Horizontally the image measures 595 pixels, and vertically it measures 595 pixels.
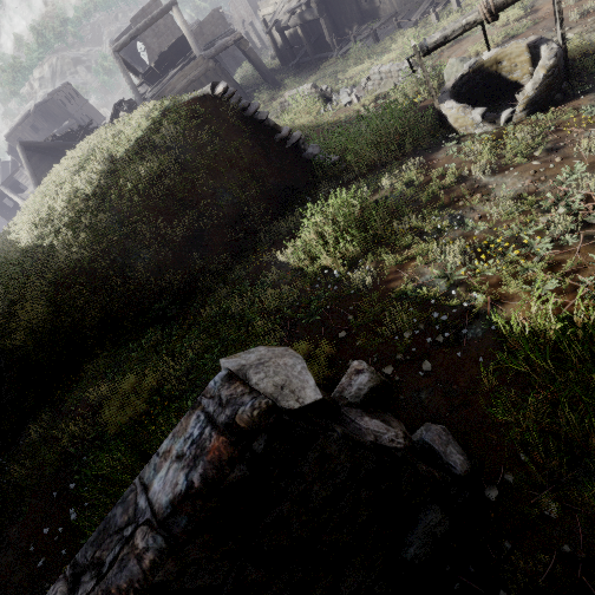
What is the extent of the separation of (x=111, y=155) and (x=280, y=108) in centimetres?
1102

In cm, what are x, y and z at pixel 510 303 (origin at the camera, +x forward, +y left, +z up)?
(410, -224, -7)

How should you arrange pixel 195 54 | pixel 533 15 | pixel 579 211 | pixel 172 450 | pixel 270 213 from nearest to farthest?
pixel 172 450 < pixel 579 211 < pixel 270 213 < pixel 533 15 < pixel 195 54

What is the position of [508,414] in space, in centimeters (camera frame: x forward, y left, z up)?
(326, -176, -99)

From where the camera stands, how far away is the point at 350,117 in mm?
11508

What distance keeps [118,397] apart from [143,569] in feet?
14.8

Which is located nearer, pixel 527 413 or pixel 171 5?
pixel 527 413

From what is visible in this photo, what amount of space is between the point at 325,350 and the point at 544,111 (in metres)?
5.91

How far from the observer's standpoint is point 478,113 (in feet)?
22.6

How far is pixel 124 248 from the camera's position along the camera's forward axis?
23.1ft

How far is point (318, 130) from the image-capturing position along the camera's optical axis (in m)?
12.3

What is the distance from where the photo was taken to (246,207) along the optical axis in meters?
7.46

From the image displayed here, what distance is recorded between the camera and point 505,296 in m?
4.20

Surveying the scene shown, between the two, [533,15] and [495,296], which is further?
[533,15]

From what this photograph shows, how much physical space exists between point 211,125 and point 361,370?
6.81m

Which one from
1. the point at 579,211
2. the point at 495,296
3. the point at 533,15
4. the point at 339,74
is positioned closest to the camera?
the point at 495,296

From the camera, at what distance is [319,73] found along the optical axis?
19.3 m

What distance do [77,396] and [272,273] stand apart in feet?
12.1

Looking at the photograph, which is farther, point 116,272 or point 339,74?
point 339,74

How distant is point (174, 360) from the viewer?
5.69 metres

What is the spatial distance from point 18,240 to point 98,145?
255cm

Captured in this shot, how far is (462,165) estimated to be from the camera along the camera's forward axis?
20.9 feet

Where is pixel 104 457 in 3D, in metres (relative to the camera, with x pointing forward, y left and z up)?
(4.07, 2.14, -1.76)
